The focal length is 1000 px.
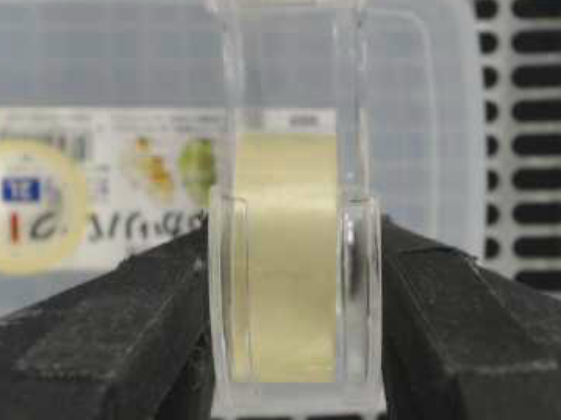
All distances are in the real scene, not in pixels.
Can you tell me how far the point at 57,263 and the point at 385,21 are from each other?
0.442 feet

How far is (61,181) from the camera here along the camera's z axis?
1.059 feet

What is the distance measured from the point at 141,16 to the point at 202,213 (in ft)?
0.223

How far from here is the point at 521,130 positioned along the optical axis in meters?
0.416

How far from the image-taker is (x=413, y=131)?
33.4cm

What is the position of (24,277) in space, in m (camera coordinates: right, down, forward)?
(-0.084, 0.022, 0.330)

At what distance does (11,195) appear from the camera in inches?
12.72

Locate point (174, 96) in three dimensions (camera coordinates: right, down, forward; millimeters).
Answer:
(-35, -38, 329)

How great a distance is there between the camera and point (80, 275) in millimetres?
329

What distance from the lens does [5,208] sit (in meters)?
0.323

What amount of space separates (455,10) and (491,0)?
93 mm

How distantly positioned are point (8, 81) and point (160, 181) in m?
0.059

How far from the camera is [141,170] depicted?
0.328m

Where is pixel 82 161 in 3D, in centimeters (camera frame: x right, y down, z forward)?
(-6.5, -1.6, 32.6)

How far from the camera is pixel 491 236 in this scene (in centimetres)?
41.7

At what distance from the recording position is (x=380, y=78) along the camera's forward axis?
334 mm
